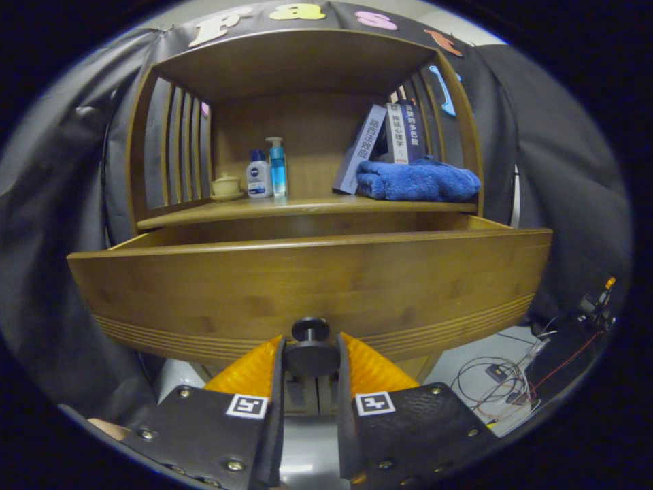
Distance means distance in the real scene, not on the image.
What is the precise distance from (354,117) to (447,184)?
45.4 cm

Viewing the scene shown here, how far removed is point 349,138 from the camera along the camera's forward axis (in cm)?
58.2

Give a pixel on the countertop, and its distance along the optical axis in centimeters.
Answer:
(307, 206), 27.3 centimeters

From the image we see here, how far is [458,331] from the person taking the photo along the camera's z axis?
0.554 ft

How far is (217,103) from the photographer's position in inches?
19.28

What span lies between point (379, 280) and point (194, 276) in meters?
0.129

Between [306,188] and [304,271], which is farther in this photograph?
[306,188]

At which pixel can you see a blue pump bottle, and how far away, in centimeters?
(277, 167), 52.0 centimeters

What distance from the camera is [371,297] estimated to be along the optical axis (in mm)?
150

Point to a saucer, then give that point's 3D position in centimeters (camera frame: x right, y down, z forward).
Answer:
[227, 197], at (-24.4, -13.8, 50.5)

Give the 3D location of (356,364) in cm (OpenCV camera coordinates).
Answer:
(1.7, 7.2, 10.2)

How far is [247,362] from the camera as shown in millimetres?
98

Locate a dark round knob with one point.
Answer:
(311, 333)

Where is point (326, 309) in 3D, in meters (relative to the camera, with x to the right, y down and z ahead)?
(0.001, 0.051, 0.149)

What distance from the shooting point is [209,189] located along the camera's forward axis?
1.761ft

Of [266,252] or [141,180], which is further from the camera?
[141,180]

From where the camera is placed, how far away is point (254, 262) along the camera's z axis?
0.446ft

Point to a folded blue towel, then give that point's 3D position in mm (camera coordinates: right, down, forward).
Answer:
(420, 180), at (127, -100, 271)

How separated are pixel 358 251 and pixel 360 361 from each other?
76 millimetres

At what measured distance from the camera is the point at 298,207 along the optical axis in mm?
272

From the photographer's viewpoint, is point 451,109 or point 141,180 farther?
point 451,109

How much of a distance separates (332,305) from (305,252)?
48 millimetres
